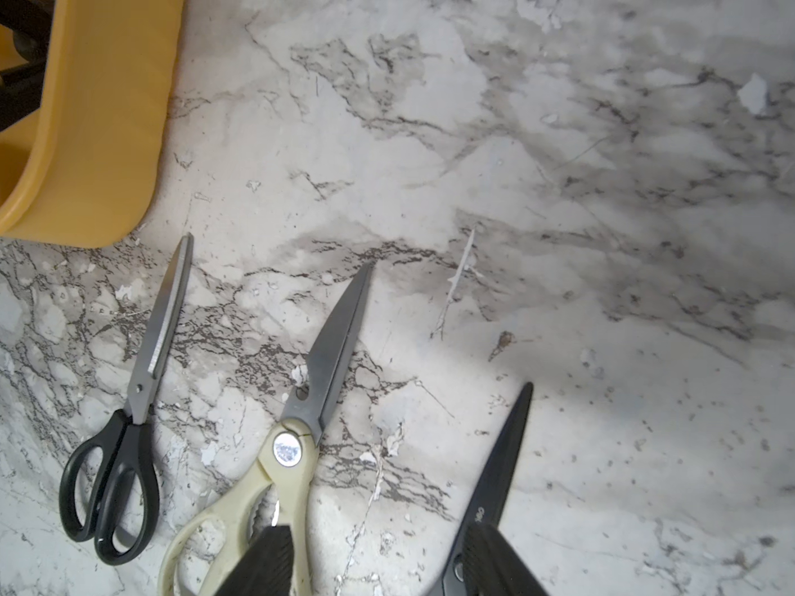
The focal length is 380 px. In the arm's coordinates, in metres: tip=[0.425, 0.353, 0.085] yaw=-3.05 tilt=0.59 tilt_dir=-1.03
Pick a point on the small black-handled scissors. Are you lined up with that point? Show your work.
Small black-handled scissors: at (126, 437)
Where the gripper would land: (413, 472)
Offset right in the image ≈ -0.150 m
Offset up in the image ≈ 0.007 m
Image right, in the arm's axes = (cos(yaw), sin(yaw)) = (cos(-3.05), sin(-3.05)) = (-0.996, -0.091)
Image up, in the arm's axes = (-sin(yaw), cos(yaw)) = (0.091, -0.996)
Move = offset right * image right + offset up * image up = -0.150 * (-0.996, -0.091) + 0.007 * (0.091, -0.996) = (0.150, 0.007) m
Target = tip + move = (0.425, 0.353) + (0.150, 0.007) = (0.575, 0.360) m
Distance to move = sqrt(0.150^2 + 0.007^2) = 0.150 m
Lined up (within 0.02 m)? 0.150 >= 0.02, so no
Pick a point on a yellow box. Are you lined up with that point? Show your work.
Yellow box: at (55, 181)
Where the gripper would land: (413, 472)
Offset right in the image ≈ -0.135 m
Offset up in the image ≈ 0.112 m
Image right, in the arm's axes = (cos(yaw), sin(yaw)) = (cos(-3.05), sin(-3.05)) = (-0.996, -0.091)
Image up, in the arm's axes = (-sin(yaw), cos(yaw)) = (0.091, -0.996)
Move = offset right * image right + offset up * image up = -0.135 * (-0.996, -0.091) + 0.112 * (0.091, -0.996) = (0.145, -0.099) m
Target = tip + move = (0.425, 0.353) + (0.145, -0.099) = (0.570, 0.254) m
Distance to move = sqrt(0.145^2 + (-0.099)^2) = 0.176 m
Lined up (within 0.02 m)? 0.176 >= 0.02, so no
